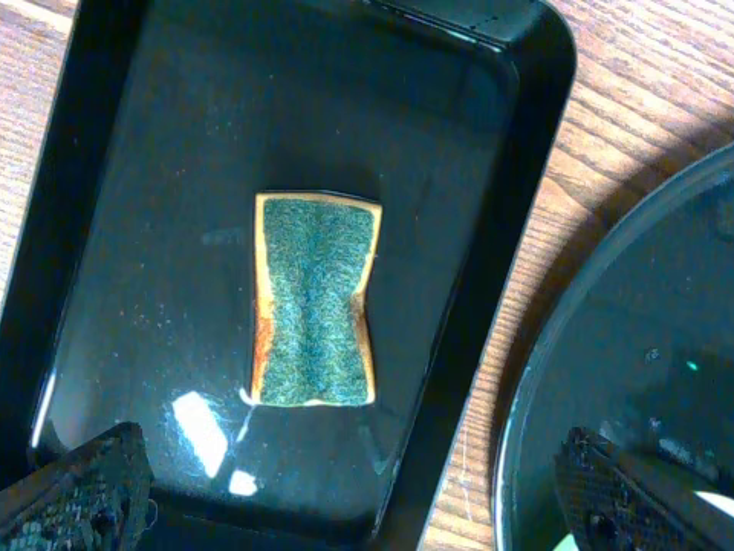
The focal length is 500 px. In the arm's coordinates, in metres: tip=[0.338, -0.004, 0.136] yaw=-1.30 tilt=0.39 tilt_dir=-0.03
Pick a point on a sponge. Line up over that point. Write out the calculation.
Sponge: pixel (317, 299)
Spot straight below the gripper: (315, 330)
Gap right in the image ≈ 0.001 m
Gap up in the image ≈ 0.013 m
Image right, in the arm's axes = (cos(yaw), sin(yaw)) = (cos(-1.30), sin(-1.30)) = (0.267, -0.964)
Image up, in the arm's axes = (-sin(yaw), cos(yaw)) = (0.964, 0.267)
Move = gap right * image right + gap up * image up = 0.001 * (0.267, -0.964) + 0.013 * (0.964, 0.267) = (0.013, 0.003) m
Target = tip + move = (0.338, -0.004) + (0.013, 0.003) = (0.351, -0.001) m
Distance to move = sqrt(0.013^2 + 0.003^2) = 0.013 m
Lined up before the move (within 0.02 m)? 0.013 < 0.02, so yes
